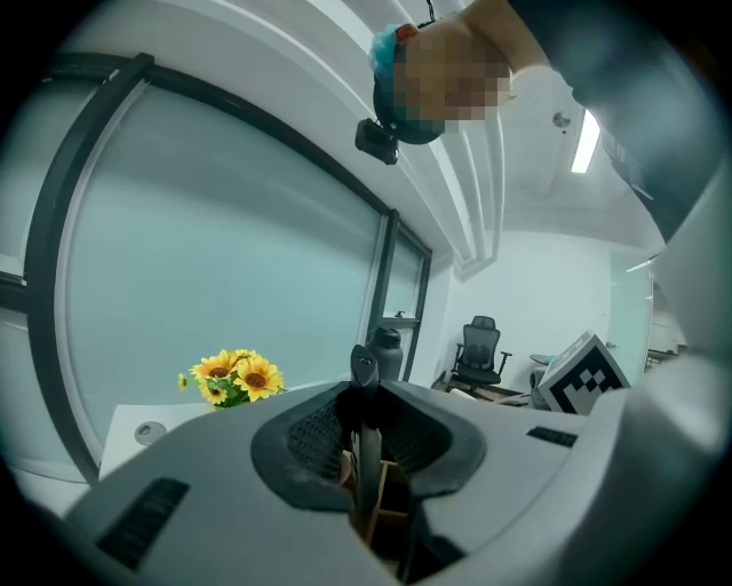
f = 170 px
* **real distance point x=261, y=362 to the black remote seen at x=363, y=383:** 27.5 centimeters
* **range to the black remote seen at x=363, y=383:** 9.8 centimeters
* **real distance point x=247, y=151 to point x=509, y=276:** 316.3 centimeters
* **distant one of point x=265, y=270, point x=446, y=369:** Point x=446, y=369
